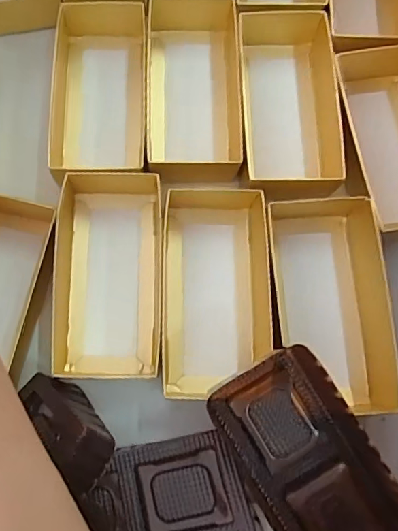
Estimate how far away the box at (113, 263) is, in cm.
27.7
